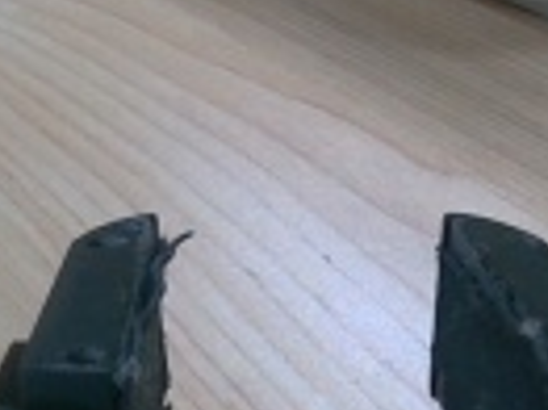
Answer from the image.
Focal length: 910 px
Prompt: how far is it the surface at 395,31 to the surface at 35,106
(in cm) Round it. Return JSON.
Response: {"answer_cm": 10}

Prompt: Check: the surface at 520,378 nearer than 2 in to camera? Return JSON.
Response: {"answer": false}

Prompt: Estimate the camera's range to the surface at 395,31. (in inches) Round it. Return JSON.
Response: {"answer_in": 10}

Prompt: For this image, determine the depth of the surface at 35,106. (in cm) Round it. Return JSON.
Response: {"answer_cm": 26}

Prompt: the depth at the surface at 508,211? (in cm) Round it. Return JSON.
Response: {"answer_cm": 20}

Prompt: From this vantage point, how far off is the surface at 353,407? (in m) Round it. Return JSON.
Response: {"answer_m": 0.19}

